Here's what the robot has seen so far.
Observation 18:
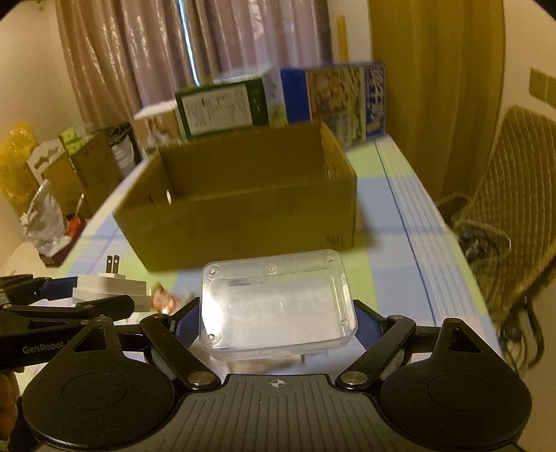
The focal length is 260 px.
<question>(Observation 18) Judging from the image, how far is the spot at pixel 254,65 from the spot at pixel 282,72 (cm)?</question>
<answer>100.0 cm</answer>
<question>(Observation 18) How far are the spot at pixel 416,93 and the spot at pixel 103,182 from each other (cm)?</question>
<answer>152.7 cm</answer>
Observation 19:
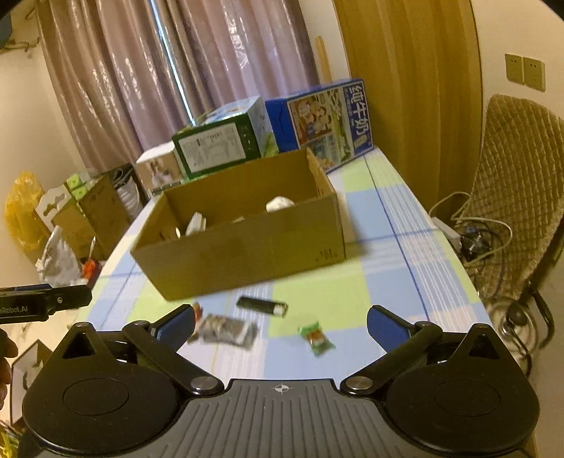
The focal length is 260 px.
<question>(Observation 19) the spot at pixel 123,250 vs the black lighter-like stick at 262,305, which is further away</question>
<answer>the spot at pixel 123,250</answer>
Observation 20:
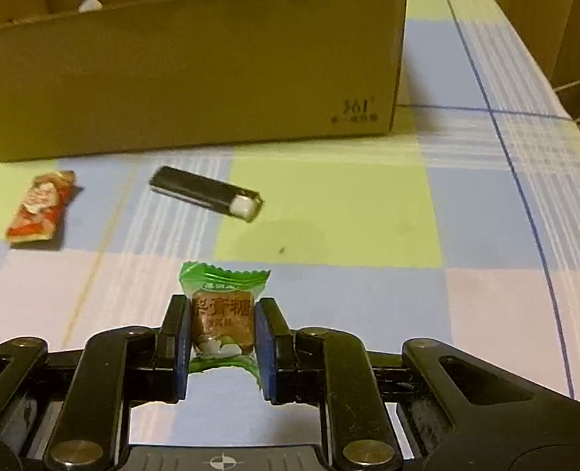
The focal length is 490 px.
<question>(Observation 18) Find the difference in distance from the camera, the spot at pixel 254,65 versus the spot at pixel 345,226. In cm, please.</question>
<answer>91.0 cm</answer>
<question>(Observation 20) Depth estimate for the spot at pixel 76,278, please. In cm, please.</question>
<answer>30.3 cm</answer>
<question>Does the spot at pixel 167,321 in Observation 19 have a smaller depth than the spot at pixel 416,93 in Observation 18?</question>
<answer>yes</answer>
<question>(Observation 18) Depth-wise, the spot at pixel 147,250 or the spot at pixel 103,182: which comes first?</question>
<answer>the spot at pixel 147,250</answer>
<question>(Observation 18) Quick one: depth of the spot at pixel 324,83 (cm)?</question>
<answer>48.8 cm</answer>
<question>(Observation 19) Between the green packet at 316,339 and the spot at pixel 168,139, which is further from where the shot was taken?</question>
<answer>the spot at pixel 168,139</answer>
